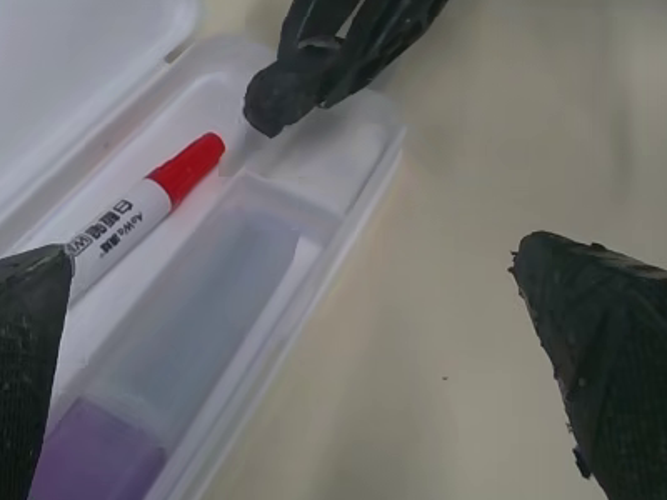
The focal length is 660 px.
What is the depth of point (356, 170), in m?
0.230
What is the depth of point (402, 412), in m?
0.176
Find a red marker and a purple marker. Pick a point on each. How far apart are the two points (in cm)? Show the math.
Red marker: pixel (130, 214), depth: about 20.2 cm
Purple marker: pixel (149, 422), depth: about 16.6 cm
Gap in the image plane: about 5.4 cm
Depth gap = 20.2 - 16.6 = 3.6 cm
Distance = sqrt(gap in the image plane^2 + depth gap^2) = sqrt(5.4^2 + 3.6^2) = 6.5 cm
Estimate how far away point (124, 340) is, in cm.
18.1
